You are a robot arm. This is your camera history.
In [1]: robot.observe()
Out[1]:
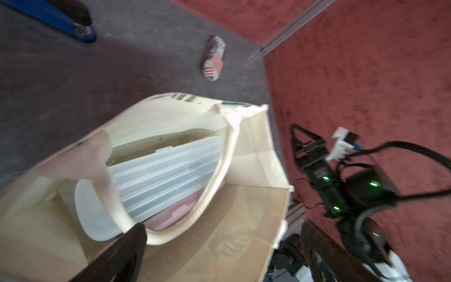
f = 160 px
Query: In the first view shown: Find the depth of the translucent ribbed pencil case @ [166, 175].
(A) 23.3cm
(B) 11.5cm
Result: (A) 23.3cm
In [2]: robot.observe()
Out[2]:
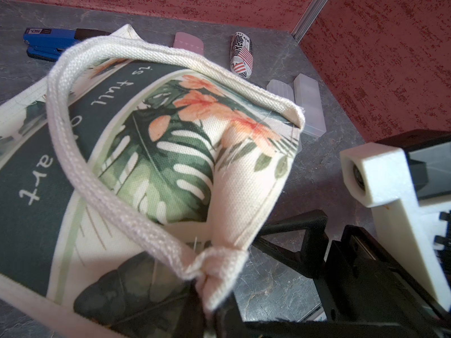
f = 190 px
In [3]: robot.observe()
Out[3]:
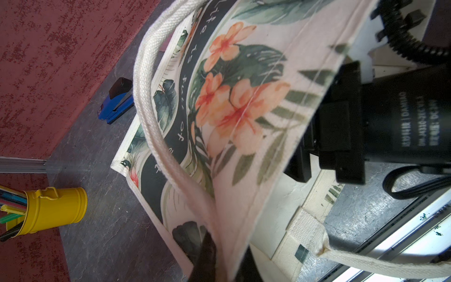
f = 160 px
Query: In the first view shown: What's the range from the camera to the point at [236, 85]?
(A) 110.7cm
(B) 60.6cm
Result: (B) 60.6cm
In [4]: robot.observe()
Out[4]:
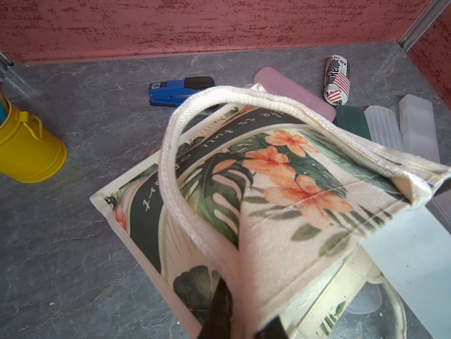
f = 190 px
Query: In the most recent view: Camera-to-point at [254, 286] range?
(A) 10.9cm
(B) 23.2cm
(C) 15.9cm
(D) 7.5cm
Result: (D) 7.5cm
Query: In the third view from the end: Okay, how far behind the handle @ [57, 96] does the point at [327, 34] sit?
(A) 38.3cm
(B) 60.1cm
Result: (B) 60.1cm
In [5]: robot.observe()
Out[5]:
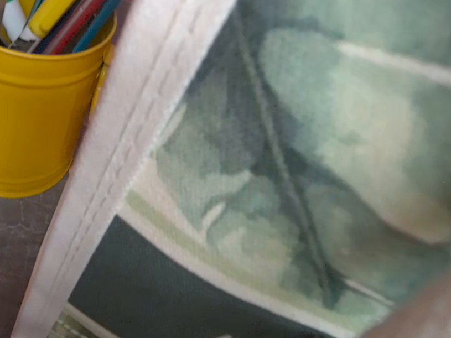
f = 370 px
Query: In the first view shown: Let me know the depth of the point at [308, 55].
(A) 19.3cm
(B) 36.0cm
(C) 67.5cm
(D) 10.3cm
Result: (C) 67.5cm
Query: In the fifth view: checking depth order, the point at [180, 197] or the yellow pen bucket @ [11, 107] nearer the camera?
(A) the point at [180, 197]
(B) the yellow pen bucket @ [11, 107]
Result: (A) the point at [180, 197]
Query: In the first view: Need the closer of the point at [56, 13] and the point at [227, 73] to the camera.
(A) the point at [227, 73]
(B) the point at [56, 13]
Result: (B) the point at [56, 13]
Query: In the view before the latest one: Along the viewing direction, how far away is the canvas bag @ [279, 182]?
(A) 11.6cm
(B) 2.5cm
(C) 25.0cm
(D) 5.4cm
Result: (A) 11.6cm
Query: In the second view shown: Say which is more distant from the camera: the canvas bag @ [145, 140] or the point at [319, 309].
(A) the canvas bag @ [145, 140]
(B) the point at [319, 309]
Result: (B) the point at [319, 309]
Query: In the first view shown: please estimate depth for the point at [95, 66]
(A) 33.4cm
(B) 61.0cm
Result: (A) 33.4cm
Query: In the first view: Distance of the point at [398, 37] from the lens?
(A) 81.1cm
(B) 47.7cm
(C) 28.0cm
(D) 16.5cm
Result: (B) 47.7cm
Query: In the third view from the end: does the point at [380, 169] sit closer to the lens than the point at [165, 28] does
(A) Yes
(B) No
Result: (B) No
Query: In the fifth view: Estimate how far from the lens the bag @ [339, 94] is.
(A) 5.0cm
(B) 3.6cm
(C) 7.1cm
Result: (C) 7.1cm
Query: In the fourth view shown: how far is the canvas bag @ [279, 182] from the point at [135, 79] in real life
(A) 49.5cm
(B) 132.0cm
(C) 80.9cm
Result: (A) 49.5cm
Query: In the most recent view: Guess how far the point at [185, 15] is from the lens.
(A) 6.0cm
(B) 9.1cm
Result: (A) 6.0cm
